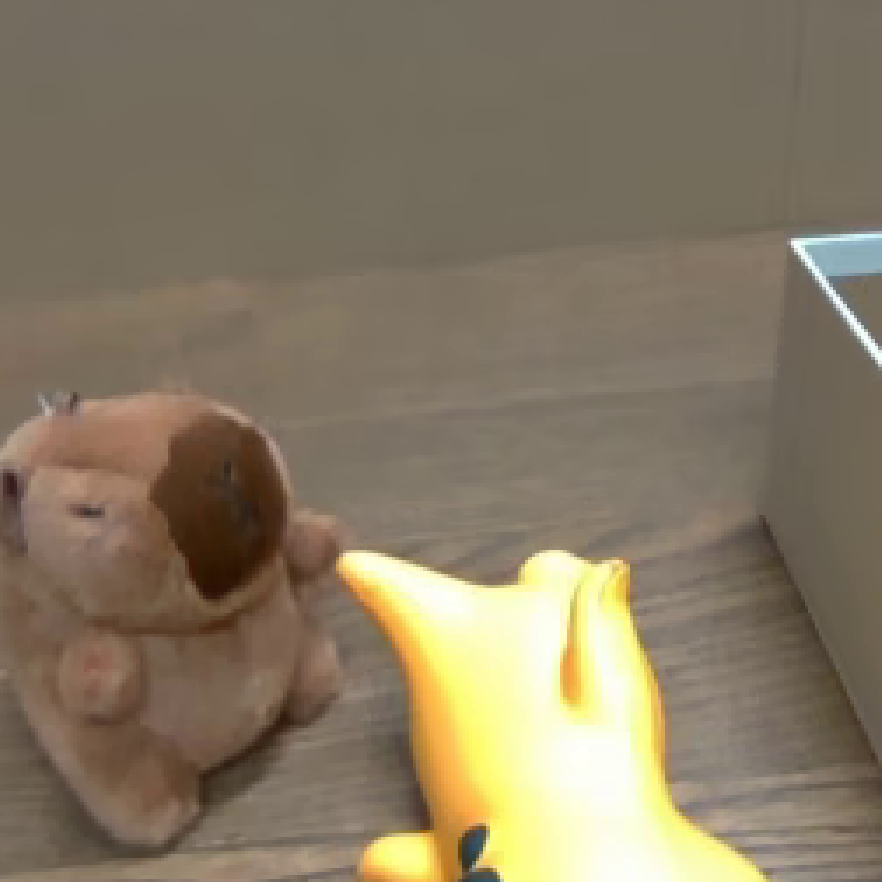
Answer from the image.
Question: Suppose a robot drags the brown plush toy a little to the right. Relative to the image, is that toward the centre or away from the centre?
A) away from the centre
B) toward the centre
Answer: B) toward the centre

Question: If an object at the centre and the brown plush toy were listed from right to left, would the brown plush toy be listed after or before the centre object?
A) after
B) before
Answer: A) after

